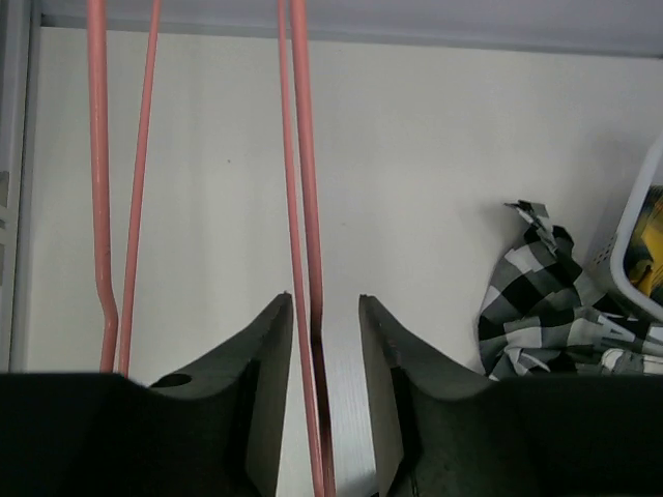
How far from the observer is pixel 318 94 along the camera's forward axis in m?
0.547

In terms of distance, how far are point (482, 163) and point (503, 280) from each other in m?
0.169

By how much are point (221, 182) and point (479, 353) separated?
0.379 meters

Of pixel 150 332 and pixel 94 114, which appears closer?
pixel 150 332

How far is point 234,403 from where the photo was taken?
0.198 ft

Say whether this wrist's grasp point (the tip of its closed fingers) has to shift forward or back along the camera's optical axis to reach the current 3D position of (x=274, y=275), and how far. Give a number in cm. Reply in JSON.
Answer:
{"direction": "forward", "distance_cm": 32.5}

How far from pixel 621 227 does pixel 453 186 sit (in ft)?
0.651

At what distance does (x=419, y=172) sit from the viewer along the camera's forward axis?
1.783 feet

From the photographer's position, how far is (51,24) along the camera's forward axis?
1.663ft

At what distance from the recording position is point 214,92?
520 mm

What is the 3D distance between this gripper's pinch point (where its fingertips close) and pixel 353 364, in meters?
0.336

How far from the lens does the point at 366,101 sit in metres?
0.557

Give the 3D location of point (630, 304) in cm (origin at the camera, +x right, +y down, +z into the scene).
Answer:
(33.3, 5.9, 44.7)

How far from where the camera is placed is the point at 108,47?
1.671ft

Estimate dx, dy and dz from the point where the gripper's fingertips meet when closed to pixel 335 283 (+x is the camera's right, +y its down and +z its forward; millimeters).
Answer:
(4, 18, 336)

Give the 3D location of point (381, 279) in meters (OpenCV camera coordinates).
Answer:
(0.060, 0.033, 0.497)

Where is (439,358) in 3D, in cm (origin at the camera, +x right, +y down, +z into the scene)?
(2.4, 2.3, 8.9)

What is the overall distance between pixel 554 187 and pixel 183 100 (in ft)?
1.714

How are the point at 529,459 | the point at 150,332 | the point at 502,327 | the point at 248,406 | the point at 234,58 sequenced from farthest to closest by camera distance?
the point at 234,58
the point at 502,327
the point at 150,332
the point at 248,406
the point at 529,459

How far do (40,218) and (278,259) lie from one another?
26.6 cm

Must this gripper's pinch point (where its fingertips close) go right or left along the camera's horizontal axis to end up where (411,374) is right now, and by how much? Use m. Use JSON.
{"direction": "right", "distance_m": 0.017}

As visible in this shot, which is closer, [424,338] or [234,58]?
[424,338]

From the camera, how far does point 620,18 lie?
24.32 inches

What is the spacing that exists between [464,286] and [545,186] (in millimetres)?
203

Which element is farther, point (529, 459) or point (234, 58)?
point (234, 58)

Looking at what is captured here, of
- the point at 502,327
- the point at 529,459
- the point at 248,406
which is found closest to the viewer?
the point at 529,459

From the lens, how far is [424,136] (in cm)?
56.0
